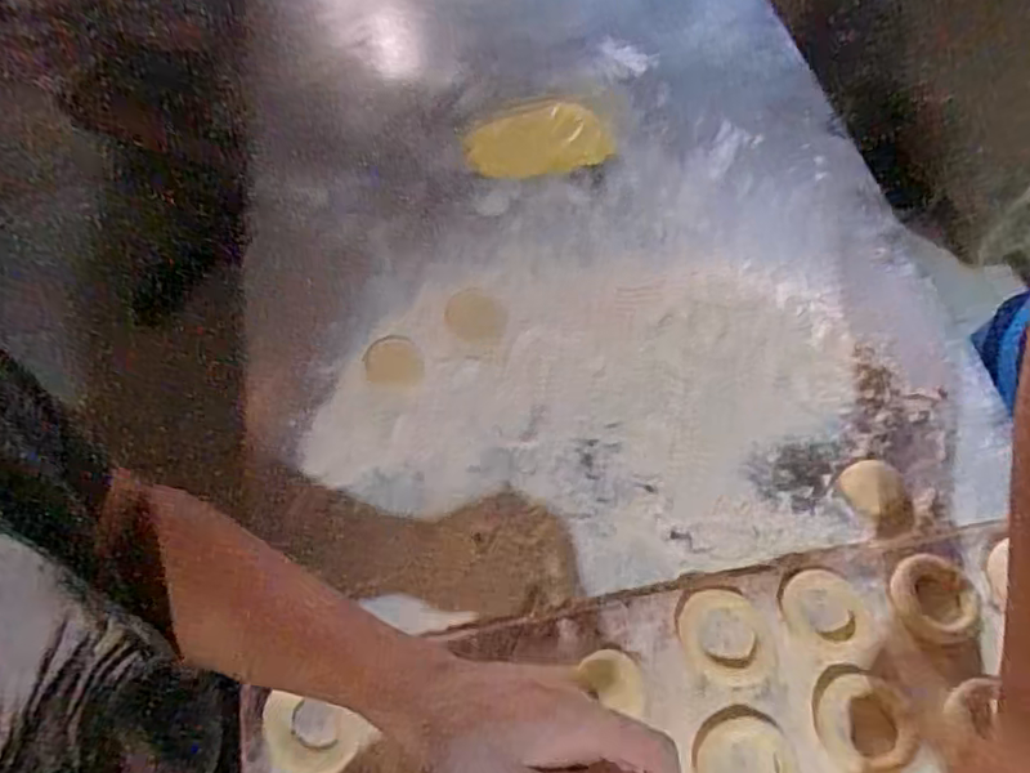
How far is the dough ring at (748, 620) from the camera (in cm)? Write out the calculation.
Edges: (681, 644), (774, 644)
Actual size ~ 6.5 cm
Size in the image = 774 - 681 = 93 px
Focal length ~ 730 px
Depth = focal length * actual size / size in the image = 730 * 6.5 / 93 = 51.0 cm
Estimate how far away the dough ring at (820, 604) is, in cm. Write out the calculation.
Edges: (783, 614), (871, 614)
Actual size ~ 6.3 cm
Size in the image = 871 - 783 = 88 px
Depth = focal length * actual size / size in the image = 730 * 6.3 / 88 = 52.3 cm
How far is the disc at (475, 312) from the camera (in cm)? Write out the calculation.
Edges: (444, 315), (507, 315)
Actual size ~ 5.7 cm
Size in the image = 507 - 444 = 63 px
Depth = focal length * actual size / size in the image = 730 * 5.7 / 63 = 66.0 cm
